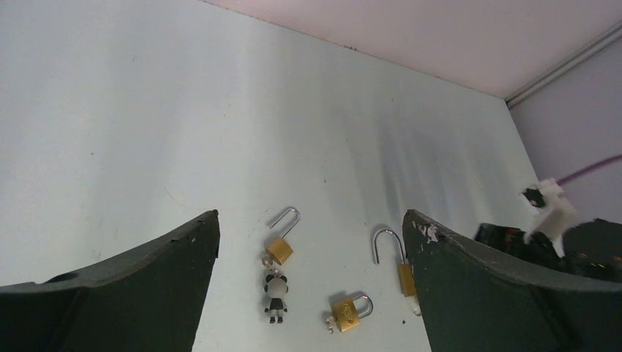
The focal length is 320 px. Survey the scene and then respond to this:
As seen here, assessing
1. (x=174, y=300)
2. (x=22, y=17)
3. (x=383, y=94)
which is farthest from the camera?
(x=383, y=94)

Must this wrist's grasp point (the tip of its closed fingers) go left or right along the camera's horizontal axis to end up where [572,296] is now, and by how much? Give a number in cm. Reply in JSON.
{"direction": "right", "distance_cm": 4.4}

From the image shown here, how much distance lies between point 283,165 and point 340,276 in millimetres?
188

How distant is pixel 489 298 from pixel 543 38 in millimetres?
911

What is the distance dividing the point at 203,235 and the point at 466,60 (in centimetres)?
84.6

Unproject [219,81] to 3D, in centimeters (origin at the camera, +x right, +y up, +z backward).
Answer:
(-15.3, 15.5, -51.3)

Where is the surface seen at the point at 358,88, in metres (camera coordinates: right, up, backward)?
(0.093, 0.183, -0.655)

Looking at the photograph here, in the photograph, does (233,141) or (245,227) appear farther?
(233,141)

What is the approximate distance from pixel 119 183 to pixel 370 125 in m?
0.438

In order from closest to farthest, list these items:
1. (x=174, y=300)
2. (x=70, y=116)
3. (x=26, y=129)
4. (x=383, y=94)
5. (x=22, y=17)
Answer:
(x=174, y=300) → (x=26, y=129) → (x=70, y=116) → (x=22, y=17) → (x=383, y=94)

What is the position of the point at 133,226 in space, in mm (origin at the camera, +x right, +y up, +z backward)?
(-213, -60, -372)

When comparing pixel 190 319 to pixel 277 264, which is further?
pixel 277 264

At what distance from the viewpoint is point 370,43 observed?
2.324 feet

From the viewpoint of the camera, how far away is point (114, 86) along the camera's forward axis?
0.433 m

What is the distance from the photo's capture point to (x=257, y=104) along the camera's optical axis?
0.526 metres

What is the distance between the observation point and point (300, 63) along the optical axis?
61.2cm

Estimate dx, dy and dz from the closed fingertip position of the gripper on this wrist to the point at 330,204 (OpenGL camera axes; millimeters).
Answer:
(29, -27, -356)

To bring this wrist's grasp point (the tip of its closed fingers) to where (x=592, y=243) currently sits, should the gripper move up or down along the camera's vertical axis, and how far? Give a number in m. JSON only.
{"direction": "down", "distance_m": 0.041}

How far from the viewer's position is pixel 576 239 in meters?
0.293

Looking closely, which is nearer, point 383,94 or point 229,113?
point 229,113

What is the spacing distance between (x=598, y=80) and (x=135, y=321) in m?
1.045

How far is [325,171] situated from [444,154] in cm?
31.3

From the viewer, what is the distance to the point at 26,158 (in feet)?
1.163

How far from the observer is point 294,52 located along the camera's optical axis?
0.619 meters

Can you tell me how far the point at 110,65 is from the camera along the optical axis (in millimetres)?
444

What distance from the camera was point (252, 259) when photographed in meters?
0.417

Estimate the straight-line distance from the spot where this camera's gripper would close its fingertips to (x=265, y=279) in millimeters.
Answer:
293
